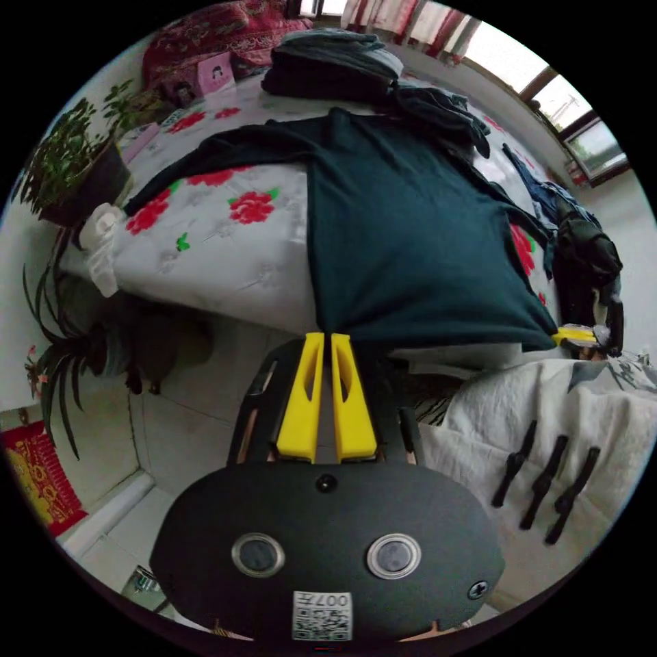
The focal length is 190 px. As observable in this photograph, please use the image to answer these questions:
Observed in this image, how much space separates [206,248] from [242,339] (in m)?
0.959

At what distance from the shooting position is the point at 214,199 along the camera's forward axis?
288 millimetres

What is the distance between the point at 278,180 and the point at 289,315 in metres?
0.283

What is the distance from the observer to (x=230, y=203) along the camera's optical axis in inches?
11.45

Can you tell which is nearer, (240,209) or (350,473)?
(350,473)

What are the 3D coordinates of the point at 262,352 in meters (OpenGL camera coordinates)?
(-0.434, -0.112, -1.157)

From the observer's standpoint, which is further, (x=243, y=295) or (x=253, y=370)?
(x=253, y=370)

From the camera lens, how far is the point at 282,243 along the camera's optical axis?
29.4cm

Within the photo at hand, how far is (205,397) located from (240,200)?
4.007 ft

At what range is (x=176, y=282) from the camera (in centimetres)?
27.5

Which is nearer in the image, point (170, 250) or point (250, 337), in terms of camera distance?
point (170, 250)

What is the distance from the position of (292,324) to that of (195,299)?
18.7cm

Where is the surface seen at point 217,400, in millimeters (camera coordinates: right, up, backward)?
(-744, -432, -1079)

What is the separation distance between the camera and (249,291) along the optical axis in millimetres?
286

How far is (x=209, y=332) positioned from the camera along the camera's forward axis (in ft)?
3.576

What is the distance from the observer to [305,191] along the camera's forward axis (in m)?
0.312

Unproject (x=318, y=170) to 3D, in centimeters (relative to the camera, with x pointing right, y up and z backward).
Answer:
(-2.7, 33.3, -30.7)

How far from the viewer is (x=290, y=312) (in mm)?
303

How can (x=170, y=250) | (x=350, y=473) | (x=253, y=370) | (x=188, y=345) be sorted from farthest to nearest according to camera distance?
1. (x=253, y=370)
2. (x=188, y=345)
3. (x=170, y=250)
4. (x=350, y=473)

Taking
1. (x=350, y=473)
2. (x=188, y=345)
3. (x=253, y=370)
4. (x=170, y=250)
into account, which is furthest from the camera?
(x=253, y=370)

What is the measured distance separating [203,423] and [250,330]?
0.718 meters

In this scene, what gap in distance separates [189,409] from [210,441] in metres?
0.262

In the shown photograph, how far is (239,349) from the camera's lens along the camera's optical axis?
1.142 metres
